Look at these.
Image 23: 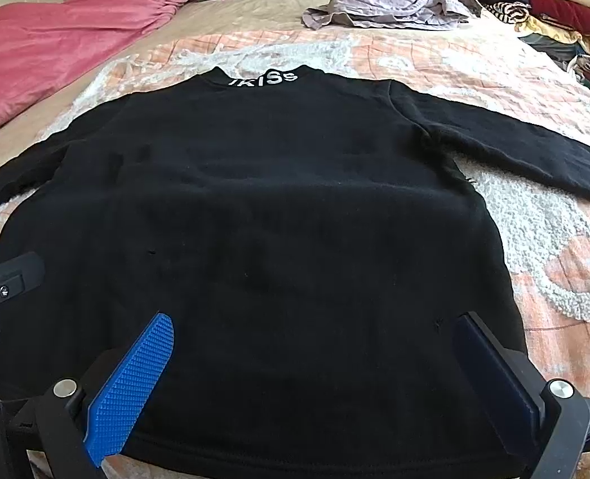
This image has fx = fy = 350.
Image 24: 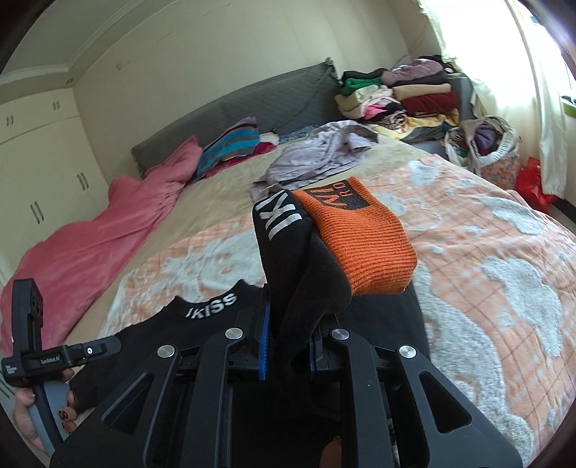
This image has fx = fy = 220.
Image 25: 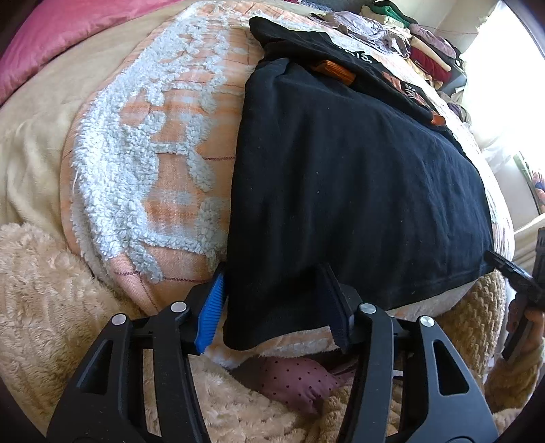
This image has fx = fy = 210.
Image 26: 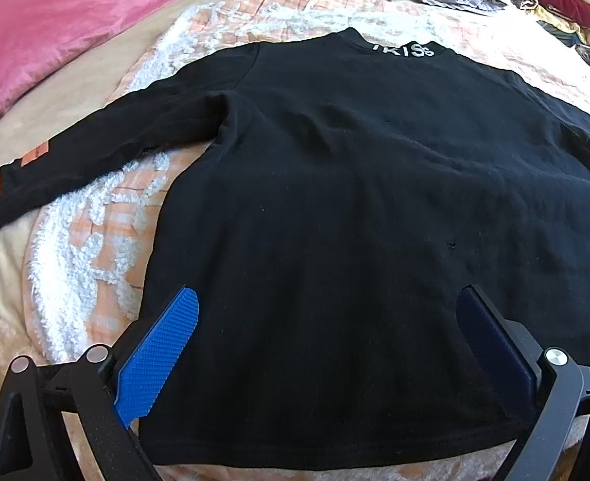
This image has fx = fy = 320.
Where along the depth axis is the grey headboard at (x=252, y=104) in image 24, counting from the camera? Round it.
169 centimetres
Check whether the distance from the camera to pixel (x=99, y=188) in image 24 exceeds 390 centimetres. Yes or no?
no
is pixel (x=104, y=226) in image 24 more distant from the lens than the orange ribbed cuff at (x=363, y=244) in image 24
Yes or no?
yes
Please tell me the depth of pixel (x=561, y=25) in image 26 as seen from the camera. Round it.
95 centimetres
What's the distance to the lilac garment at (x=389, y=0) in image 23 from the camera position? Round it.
73 centimetres
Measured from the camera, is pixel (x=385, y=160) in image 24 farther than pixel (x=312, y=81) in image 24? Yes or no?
no
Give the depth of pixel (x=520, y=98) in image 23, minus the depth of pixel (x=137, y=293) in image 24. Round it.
-7 centimetres
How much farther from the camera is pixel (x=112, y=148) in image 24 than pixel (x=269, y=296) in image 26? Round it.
173 centimetres
